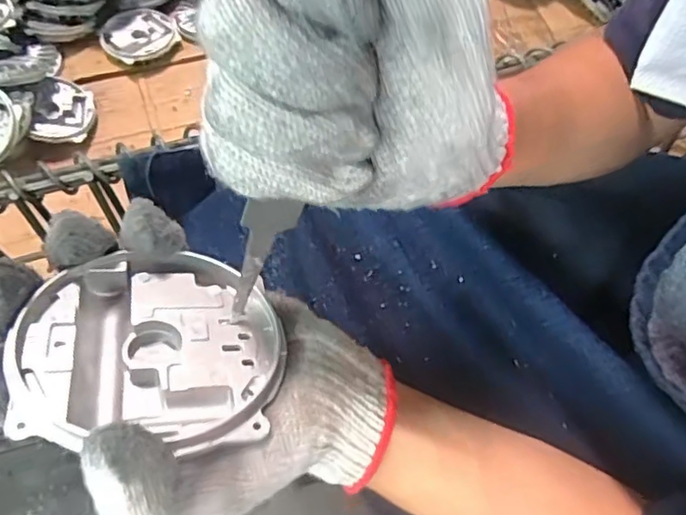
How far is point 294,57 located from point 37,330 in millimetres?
163

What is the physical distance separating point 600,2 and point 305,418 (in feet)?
3.151

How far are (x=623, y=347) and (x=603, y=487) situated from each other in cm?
16.3

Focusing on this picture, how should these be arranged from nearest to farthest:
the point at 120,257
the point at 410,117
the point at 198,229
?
the point at 410,117
the point at 120,257
the point at 198,229

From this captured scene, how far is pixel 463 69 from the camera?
0.624 ft

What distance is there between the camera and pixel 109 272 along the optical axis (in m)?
0.286

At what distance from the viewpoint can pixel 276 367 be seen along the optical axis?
0.263 meters

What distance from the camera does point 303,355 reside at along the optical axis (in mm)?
272

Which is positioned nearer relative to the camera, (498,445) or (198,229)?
(498,445)

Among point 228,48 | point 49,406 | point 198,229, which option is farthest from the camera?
point 198,229

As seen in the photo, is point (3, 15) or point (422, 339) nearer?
point (422, 339)

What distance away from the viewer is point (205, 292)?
11.24 inches

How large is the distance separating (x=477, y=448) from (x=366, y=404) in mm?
67

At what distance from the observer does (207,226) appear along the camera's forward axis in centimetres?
45.2

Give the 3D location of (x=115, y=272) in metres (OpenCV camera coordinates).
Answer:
(-0.106, 0.008, 0.287)

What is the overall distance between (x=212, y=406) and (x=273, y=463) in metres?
0.034

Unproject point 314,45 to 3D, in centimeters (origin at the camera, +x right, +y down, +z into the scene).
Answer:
(-0.8, -6.0, 17.5)

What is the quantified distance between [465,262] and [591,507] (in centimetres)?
16.0

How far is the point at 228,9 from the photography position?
16.9cm

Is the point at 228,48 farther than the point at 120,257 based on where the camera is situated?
No

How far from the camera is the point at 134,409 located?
246mm

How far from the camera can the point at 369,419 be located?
0.903 ft

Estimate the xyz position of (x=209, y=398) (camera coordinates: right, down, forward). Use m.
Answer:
(-0.054, 0.058, 0.247)
